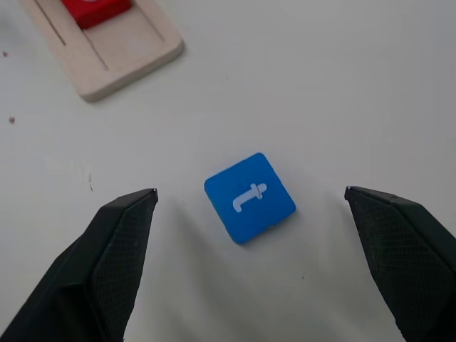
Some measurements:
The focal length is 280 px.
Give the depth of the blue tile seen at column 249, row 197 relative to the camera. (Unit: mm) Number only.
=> 111
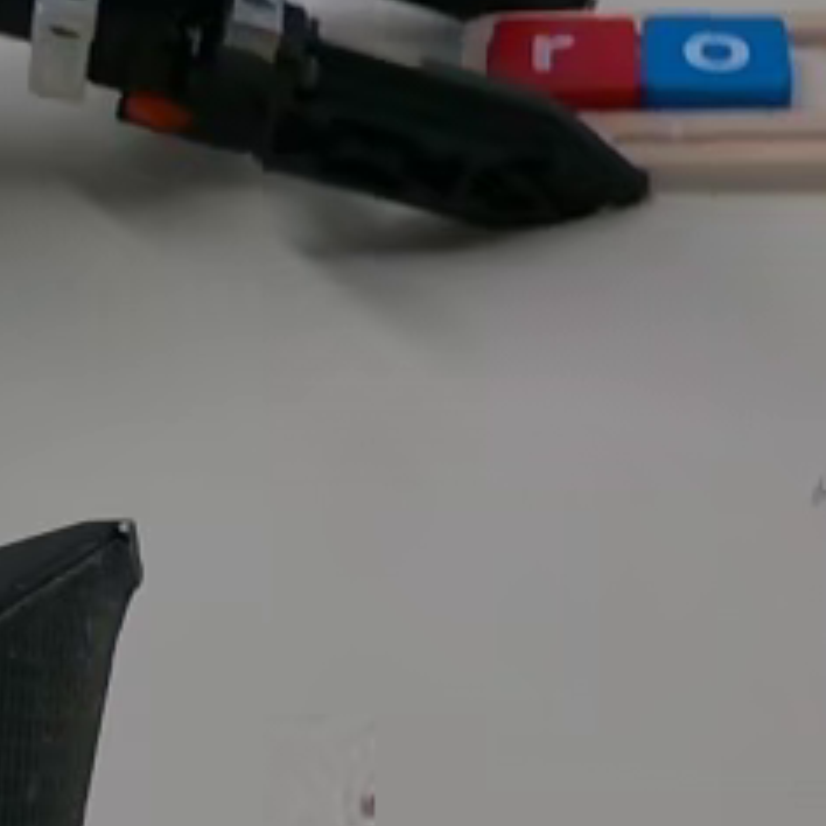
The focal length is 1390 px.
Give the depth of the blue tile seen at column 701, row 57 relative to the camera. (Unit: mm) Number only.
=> 296
